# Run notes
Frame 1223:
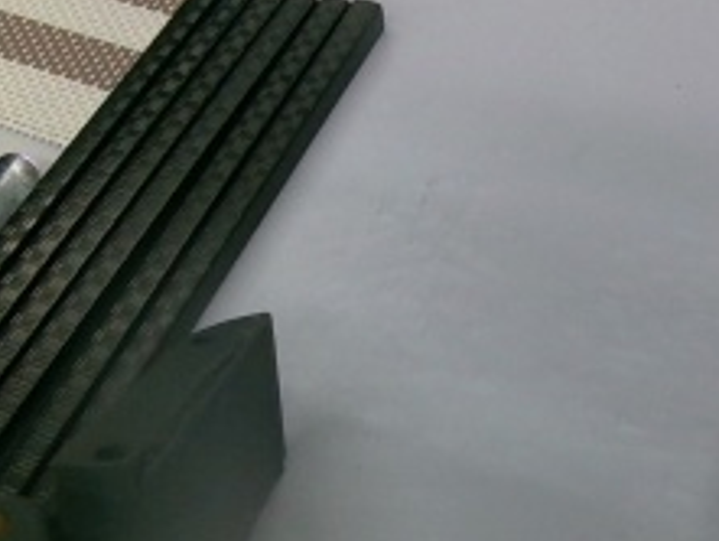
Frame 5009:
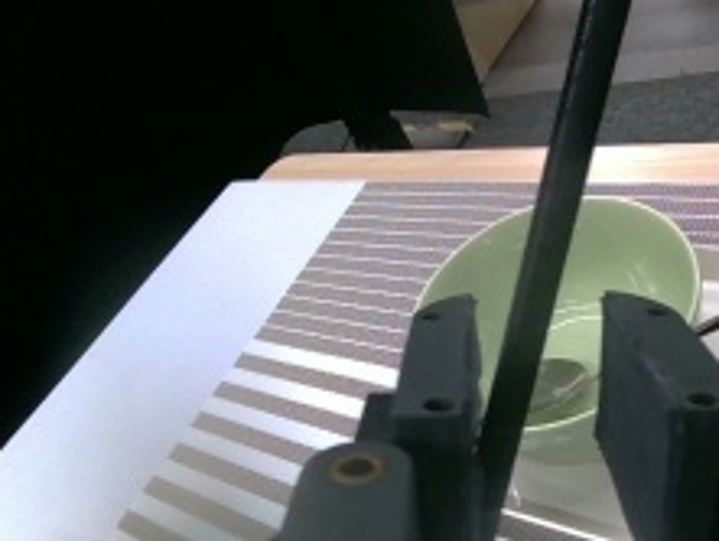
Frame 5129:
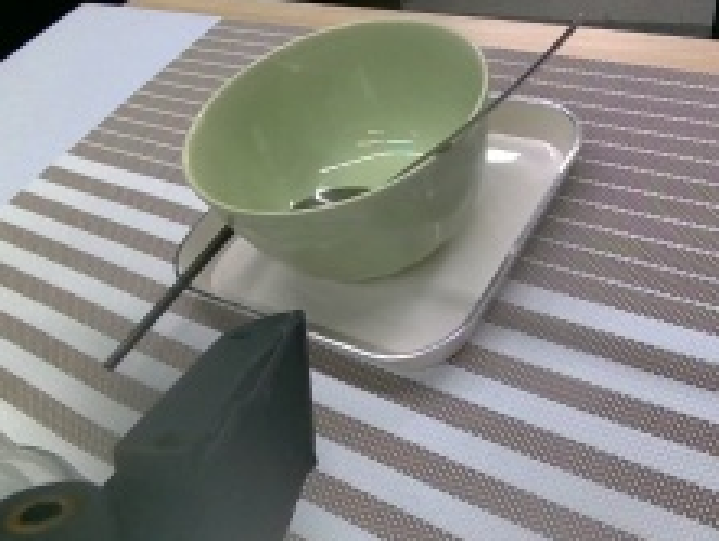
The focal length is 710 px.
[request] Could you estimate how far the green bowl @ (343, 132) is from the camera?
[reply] 33.2 centimetres.
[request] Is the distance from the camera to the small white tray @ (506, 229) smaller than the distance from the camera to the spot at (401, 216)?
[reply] No.
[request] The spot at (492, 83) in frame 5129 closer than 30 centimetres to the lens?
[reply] No.
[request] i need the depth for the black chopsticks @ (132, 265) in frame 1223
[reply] 12.1 centimetres.
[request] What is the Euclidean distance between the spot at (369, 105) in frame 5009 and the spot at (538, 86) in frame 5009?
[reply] 43.5 centimetres.
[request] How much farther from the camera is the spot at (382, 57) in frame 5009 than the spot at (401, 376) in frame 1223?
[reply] 139.2 centimetres.
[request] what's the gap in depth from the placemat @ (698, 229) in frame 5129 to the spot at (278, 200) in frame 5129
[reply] 5.5 centimetres.
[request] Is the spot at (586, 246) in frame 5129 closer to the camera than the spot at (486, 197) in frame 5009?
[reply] Yes.
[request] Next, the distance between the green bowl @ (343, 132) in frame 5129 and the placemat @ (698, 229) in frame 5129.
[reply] 16.2 centimetres.
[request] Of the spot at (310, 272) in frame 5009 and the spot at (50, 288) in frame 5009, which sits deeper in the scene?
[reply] The spot at (50, 288) in frame 5009.
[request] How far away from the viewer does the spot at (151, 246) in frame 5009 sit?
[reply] 141.2 centimetres.
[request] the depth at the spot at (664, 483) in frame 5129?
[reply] 20.5 centimetres.
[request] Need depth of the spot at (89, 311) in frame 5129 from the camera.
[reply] 35.0 centimetres.
